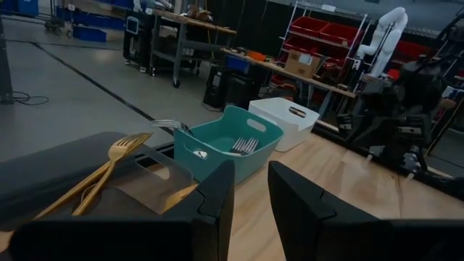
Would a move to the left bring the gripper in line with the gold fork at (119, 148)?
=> Yes
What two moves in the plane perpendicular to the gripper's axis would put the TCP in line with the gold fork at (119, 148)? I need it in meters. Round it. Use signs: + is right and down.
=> (-0.14, 0.05)
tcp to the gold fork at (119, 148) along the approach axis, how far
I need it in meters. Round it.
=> 0.15
